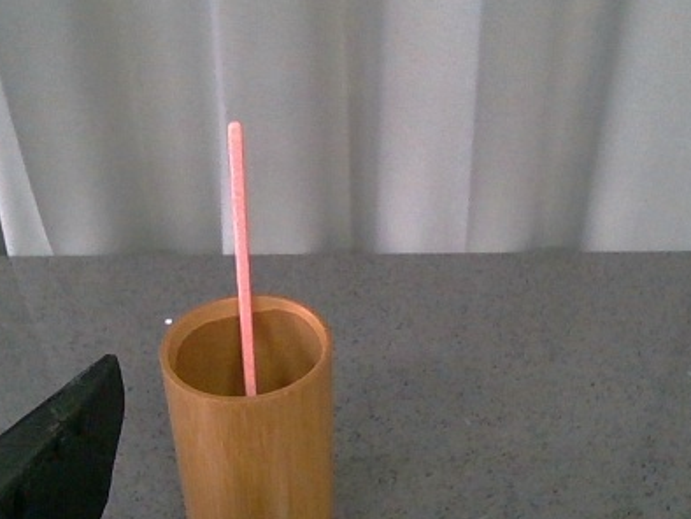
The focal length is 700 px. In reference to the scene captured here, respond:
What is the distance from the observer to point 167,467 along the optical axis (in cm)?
44.6

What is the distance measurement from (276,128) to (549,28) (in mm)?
237

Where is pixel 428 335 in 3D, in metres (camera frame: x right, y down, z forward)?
(0.065, 0.059, 0.553)

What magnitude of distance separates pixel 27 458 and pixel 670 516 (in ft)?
1.396

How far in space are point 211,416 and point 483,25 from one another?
0.365 m

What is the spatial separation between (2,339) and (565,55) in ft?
1.672

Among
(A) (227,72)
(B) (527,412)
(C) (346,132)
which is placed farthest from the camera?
(C) (346,132)

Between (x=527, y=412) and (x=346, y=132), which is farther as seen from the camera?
(x=346, y=132)

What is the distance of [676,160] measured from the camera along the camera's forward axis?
610 millimetres

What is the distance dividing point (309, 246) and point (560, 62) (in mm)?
275

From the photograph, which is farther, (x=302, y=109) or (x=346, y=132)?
(x=346, y=132)

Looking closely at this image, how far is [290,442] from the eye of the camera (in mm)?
332

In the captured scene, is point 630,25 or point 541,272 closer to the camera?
point 630,25

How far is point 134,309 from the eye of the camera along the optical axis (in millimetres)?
582

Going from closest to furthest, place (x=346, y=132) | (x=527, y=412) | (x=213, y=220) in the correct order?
(x=527, y=412) → (x=346, y=132) → (x=213, y=220)

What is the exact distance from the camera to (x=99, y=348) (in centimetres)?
54.2

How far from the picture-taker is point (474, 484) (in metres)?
0.435

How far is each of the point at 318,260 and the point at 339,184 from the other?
0.236 feet

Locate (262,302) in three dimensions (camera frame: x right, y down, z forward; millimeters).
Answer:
(-45, 23, 376)

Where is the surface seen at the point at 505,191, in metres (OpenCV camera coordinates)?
(0.143, -0.061, 0.624)

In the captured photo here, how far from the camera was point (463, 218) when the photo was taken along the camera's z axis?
24.89 inches

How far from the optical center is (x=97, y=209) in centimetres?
63.5

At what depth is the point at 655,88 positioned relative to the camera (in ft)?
1.885
